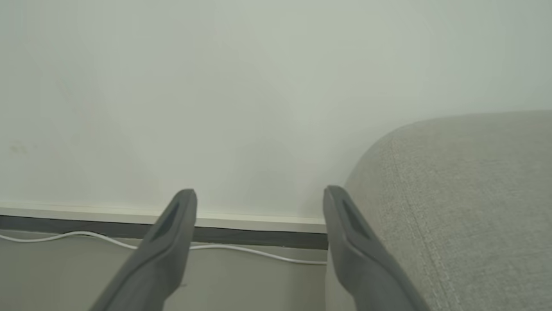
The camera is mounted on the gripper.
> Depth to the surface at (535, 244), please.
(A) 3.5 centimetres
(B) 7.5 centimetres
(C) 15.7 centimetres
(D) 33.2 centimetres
C
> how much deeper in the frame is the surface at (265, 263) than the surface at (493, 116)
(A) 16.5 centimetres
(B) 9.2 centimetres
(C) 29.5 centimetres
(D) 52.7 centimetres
C
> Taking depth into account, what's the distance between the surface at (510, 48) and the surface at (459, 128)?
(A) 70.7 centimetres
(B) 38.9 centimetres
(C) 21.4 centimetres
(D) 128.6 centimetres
C
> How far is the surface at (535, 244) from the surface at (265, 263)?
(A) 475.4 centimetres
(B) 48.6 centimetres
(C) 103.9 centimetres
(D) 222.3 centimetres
B
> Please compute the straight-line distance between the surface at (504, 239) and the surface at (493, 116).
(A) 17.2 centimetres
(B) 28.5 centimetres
A
